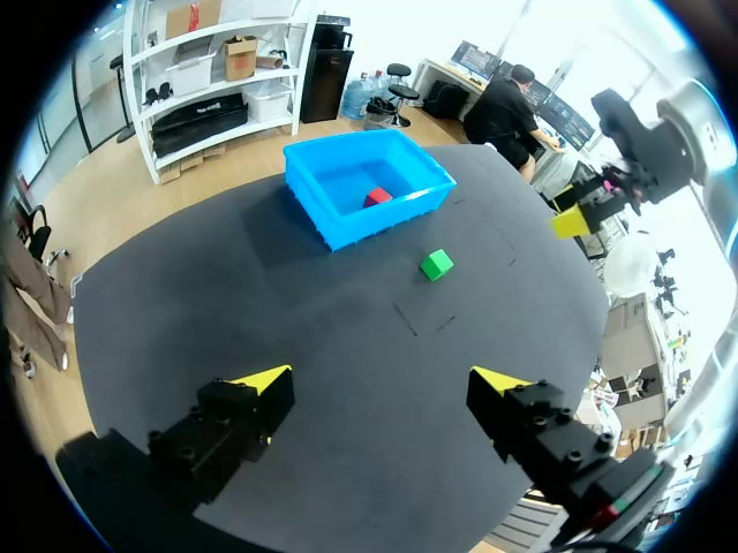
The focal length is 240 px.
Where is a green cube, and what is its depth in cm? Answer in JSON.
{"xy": [435, 265], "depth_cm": 32.4}
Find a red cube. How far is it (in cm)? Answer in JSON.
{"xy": [377, 196], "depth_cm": 34.3}
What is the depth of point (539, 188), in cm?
217.3
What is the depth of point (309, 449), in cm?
20.1
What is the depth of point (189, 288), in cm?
23.8
